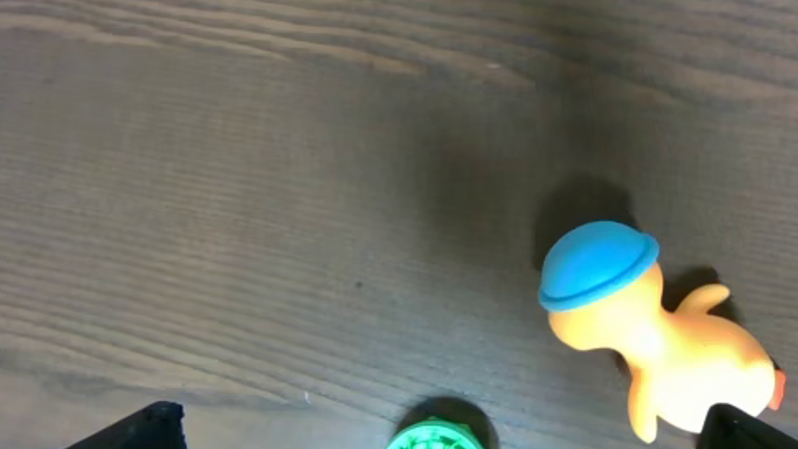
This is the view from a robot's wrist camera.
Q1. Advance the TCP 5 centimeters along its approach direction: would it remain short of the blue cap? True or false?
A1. True

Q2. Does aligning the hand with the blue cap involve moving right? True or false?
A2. True

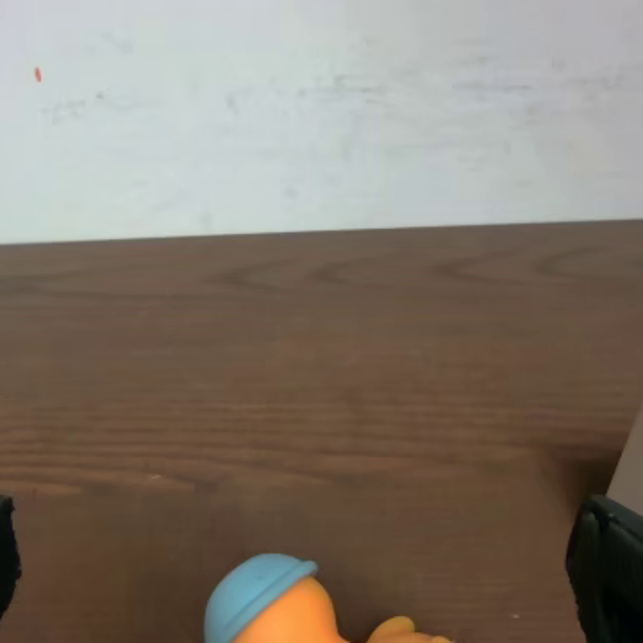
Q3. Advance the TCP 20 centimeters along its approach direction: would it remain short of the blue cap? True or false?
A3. False

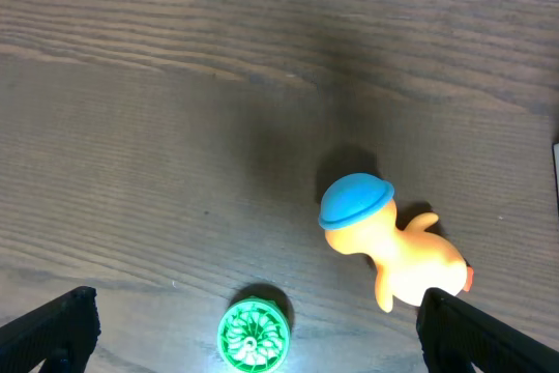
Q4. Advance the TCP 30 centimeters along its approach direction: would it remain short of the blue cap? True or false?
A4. False

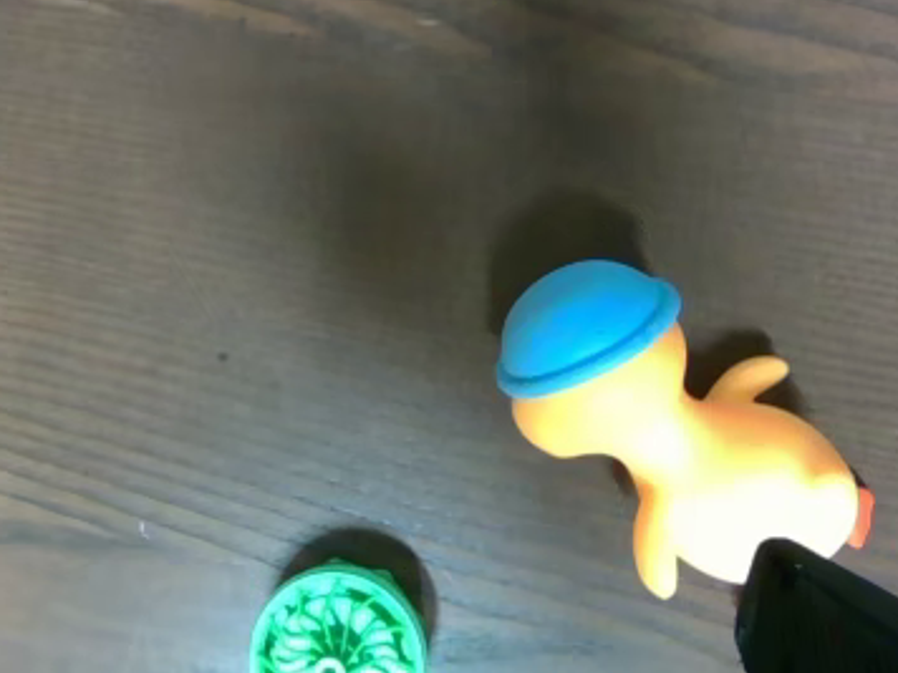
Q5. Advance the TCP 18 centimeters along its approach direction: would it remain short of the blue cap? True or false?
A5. False

